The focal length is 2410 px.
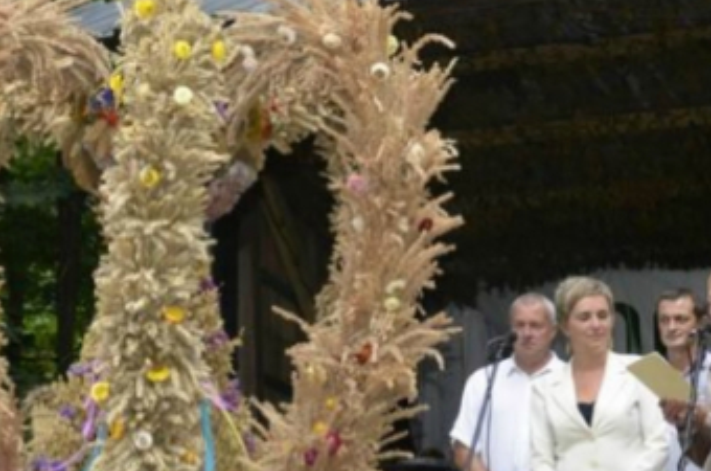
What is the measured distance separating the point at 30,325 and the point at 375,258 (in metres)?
16.5

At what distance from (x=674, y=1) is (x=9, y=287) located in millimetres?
9498

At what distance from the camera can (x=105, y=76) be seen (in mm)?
7270

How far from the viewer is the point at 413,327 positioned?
22.7 ft

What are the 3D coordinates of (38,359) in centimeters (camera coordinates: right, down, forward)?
(-281, 110, 2140)

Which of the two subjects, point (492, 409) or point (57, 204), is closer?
point (492, 409)

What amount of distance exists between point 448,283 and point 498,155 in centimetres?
162

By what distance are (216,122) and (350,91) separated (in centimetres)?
40

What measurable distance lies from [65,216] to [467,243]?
413 centimetres

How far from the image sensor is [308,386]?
6.84 metres

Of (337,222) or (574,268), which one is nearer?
(337,222)

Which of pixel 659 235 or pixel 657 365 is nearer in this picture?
pixel 657 365

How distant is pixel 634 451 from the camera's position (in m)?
8.87

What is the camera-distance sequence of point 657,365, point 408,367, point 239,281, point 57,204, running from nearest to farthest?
1. point 408,367
2. point 657,365
3. point 239,281
4. point 57,204

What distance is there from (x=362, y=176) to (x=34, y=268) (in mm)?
14386

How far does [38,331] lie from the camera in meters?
23.5

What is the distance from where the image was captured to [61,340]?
64.8ft

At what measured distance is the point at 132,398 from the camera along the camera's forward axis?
674 centimetres

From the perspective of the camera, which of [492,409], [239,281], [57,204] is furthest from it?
[57,204]

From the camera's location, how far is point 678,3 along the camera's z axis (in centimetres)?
1275

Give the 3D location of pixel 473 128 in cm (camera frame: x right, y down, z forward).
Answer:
(79, -71, 1602)

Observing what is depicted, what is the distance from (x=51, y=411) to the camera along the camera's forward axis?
292 inches

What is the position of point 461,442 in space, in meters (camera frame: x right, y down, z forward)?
(0.45, 0.89, 10.26)
